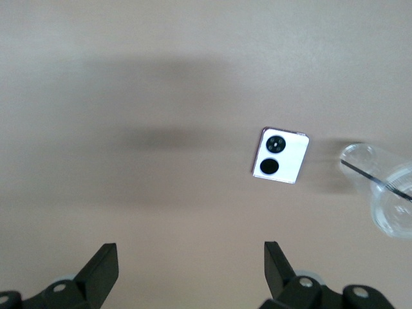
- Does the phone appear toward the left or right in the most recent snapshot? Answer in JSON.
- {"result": "right"}
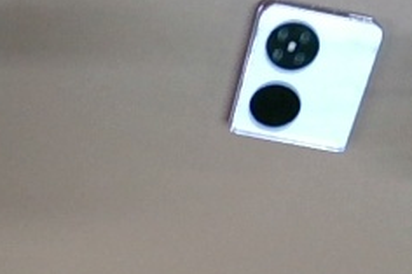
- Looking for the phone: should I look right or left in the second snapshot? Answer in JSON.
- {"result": "right"}
